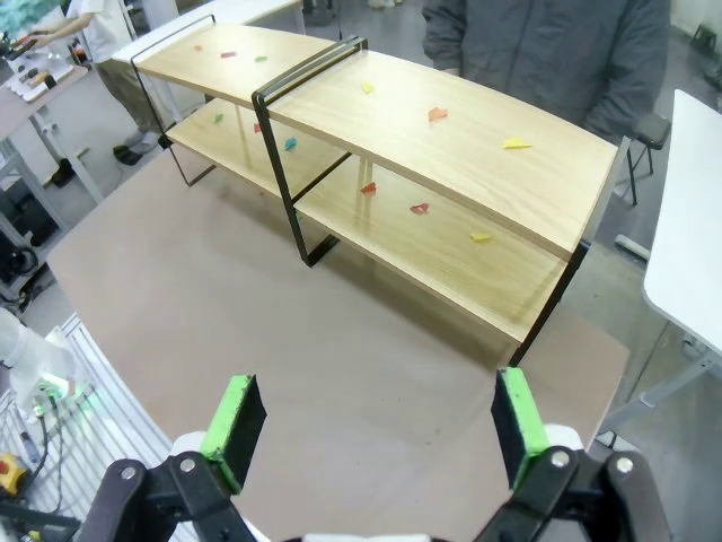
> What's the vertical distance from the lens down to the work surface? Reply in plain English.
The camera is 0.609 metres above the work surface.
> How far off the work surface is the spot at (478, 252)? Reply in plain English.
Measured up from the work surface, the spot at (478, 252) is at 0.159 metres.
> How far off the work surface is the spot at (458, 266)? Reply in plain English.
Measured up from the work surface, the spot at (458, 266) is at 0.158 metres.
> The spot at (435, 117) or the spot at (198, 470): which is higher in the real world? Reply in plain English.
Of the spot at (435, 117) and the spot at (198, 470), the spot at (198, 470) is higher.
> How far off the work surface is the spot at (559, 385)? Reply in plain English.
Relative to the work surface, the height of the spot at (559, 385) is 0.000 metres.
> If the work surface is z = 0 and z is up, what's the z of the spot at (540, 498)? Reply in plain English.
Relative to the work surface, the height of the spot at (540, 498) is 0.521 metres.
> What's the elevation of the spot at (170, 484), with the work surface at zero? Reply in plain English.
Measured up from the work surface, the spot at (170, 484) is at 0.511 metres.
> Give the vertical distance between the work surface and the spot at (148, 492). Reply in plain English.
The spot at (148, 492) is 0.514 metres above the work surface.
